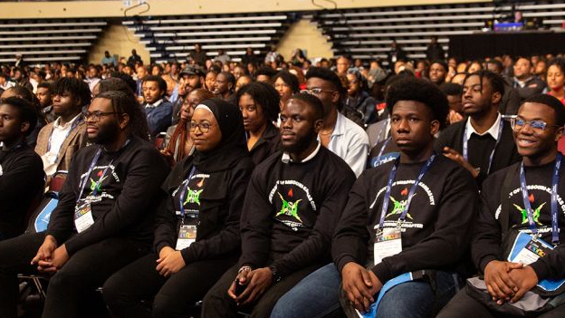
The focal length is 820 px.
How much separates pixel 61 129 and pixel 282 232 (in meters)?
2.61

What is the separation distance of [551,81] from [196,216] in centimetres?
389

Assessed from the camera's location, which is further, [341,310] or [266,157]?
[266,157]

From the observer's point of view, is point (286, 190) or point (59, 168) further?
point (59, 168)

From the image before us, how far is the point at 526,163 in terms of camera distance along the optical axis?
330cm

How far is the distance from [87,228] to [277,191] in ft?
3.37

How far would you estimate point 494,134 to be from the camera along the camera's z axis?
418 centimetres

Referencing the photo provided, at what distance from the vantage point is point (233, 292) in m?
3.42

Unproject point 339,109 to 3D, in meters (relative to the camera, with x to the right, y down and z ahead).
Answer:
(0.40, -0.34, 5.68)

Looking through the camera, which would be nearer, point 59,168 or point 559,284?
point 559,284

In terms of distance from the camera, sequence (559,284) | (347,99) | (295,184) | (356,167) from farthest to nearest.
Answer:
1. (347,99)
2. (356,167)
3. (295,184)
4. (559,284)

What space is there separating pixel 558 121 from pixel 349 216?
954 mm

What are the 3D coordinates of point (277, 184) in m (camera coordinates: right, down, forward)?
(-0.02, 0.12, 3.75)

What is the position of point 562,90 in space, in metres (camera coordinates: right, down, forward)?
(2.30, -0.57, 6.64)

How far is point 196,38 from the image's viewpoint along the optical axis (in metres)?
24.6

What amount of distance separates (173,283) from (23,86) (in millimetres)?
2753

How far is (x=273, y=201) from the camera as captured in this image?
376cm

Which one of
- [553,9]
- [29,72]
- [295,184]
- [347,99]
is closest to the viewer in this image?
[295,184]

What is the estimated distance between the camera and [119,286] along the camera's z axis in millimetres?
3714

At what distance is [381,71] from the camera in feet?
37.9

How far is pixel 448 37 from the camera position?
804 inches

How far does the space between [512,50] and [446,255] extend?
14.9 metres

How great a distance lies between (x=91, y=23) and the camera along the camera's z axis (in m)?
25.6
